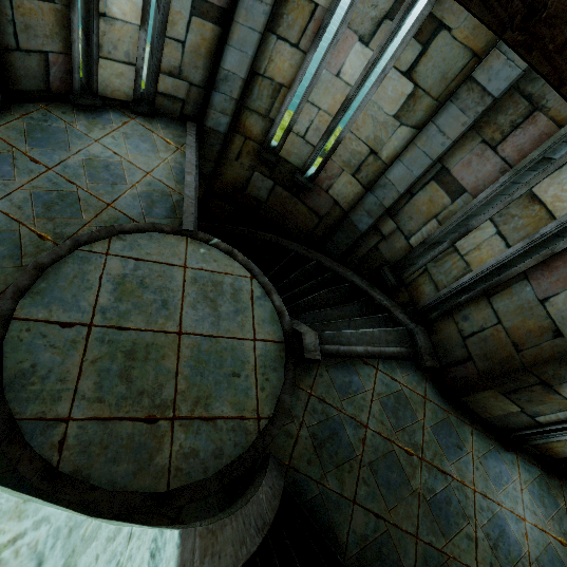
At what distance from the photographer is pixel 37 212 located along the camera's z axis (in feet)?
13.9

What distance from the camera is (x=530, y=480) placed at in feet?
18.4

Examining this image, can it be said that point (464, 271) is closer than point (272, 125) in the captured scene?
Yes

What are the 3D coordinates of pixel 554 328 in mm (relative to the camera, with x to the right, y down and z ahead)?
(3372, 560, 4319)

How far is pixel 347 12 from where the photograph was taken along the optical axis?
15.8 feet

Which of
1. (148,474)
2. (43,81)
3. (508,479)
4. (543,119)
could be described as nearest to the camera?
(148,474)

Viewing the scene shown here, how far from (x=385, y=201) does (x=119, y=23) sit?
5.03m

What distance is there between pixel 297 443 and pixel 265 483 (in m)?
1.15

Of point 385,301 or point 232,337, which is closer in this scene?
point 232,337

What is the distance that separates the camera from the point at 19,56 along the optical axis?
448 cm

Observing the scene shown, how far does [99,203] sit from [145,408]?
292 centimetres

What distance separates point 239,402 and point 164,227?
271cm

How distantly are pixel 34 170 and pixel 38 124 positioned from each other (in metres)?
0.98

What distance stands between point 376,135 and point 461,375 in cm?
417

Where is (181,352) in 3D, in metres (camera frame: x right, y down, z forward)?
(-1.27, 0.84, 4.17)

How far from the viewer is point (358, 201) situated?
661 cm

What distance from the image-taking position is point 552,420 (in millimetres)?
5016

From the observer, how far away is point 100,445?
132 inches

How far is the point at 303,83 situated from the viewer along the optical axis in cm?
5860

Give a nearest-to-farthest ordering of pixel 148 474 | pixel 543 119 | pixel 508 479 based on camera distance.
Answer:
pixel 148 474 → pixel 543 119 → pixel 508 479

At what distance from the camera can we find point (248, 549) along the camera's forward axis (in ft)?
7.17

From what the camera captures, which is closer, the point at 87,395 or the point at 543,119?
the point at 87,395

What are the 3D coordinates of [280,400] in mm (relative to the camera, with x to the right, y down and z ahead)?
(-50, 1500, 4393)
